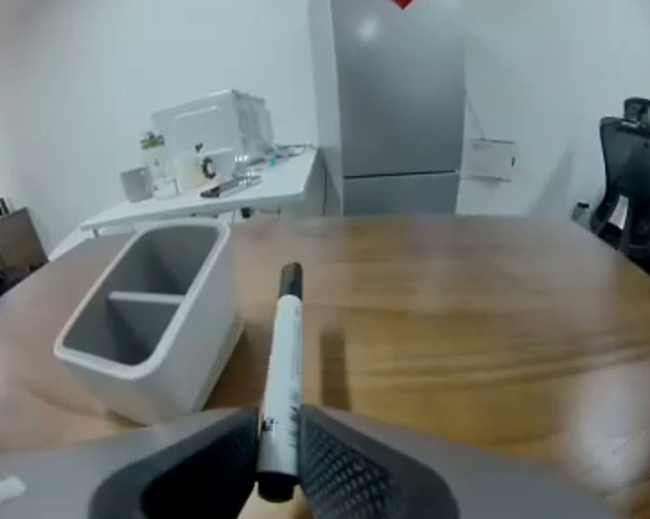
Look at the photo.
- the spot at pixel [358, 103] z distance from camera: 906 millimeters
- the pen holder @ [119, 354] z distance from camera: 163 millimeters
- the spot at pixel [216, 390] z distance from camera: 168 millimeters
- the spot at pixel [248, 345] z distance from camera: 207 millimeters
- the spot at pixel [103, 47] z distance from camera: 1209 millimeters
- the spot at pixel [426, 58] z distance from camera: 866 millimeters
